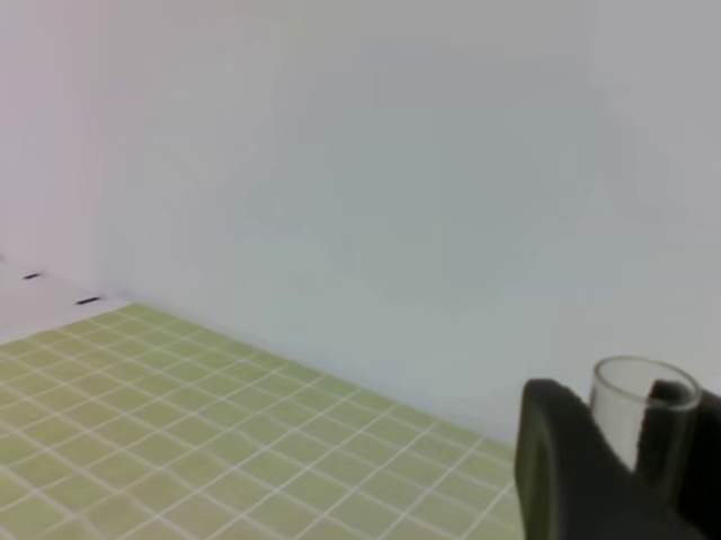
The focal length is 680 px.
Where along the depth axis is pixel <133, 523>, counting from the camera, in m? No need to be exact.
0.49 m
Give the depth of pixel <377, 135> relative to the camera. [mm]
631 mm
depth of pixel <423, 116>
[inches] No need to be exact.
24 in
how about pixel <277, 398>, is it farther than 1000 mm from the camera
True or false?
false
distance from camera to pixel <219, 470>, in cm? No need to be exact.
56 cm
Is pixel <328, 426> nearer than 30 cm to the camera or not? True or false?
false
